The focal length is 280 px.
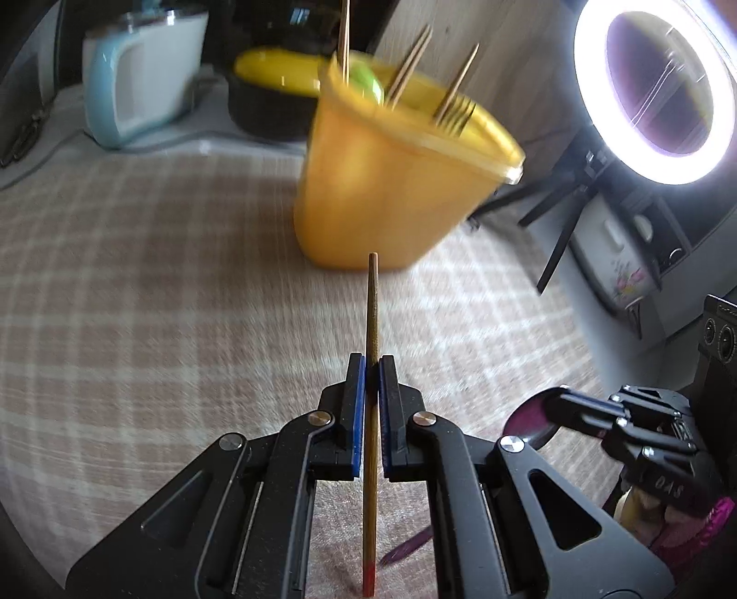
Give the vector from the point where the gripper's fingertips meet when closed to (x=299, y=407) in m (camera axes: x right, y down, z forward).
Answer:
(-0.044, 0.038, 0.035)

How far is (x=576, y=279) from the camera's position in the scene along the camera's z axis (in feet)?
1.453

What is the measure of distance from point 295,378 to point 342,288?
8.1 centimetres

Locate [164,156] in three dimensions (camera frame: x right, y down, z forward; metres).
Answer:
(-0.214, -0.141, 0.214)

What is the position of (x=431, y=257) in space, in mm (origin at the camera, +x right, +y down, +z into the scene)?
(63, -35, 285)

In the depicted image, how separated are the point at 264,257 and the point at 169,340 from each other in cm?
9.6

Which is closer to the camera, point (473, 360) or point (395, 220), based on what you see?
point (395, 220)

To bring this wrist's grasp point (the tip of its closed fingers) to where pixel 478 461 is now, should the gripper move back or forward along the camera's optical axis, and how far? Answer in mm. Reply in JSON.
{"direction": "back", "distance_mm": 69}

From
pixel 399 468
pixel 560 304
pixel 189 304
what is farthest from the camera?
pixel 560 304

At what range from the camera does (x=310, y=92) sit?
23.2 cm

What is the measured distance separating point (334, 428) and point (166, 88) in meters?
0.360

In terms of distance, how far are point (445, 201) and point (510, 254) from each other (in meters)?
0.239

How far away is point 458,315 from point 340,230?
0.142m

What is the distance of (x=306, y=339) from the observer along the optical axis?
19.1 cm

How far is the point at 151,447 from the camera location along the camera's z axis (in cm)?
11.2

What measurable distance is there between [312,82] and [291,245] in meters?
0.178

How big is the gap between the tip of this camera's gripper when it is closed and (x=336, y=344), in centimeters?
7.1

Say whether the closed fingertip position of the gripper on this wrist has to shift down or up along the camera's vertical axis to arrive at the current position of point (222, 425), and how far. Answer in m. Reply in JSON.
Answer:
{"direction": "down", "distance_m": 0.045}

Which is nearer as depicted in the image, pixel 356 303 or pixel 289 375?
pixel 289 375

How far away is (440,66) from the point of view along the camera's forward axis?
32.7 centimetres

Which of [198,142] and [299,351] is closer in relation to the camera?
[299,351]

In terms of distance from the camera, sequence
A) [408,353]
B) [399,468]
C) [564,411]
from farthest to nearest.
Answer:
[408,353] > [564,411] > [399,468]

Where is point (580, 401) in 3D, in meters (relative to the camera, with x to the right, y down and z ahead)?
(0.116, 0.060, 0.116)

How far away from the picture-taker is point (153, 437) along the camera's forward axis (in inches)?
4.53

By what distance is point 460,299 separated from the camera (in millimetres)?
272

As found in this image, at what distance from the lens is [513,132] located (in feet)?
1.519

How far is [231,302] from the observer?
0.591 feet
